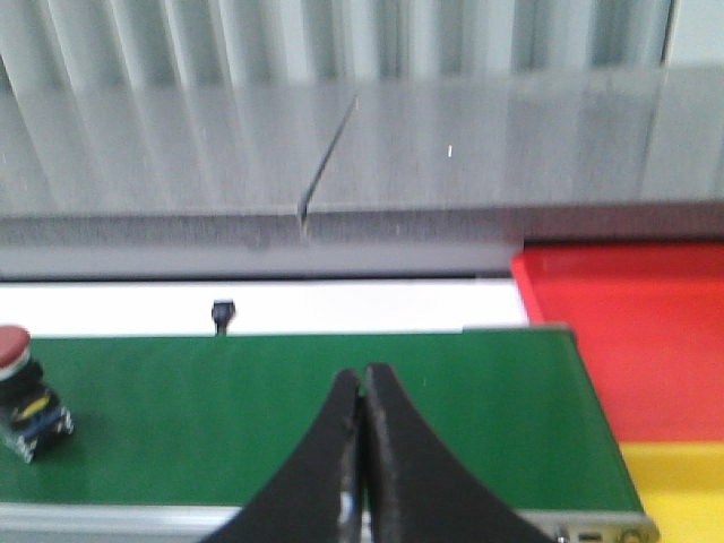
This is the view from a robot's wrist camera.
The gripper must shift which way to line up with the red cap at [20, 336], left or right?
left
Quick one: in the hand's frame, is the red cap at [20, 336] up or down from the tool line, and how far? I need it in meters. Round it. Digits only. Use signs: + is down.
0.08
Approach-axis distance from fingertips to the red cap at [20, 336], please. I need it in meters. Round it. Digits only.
0.19
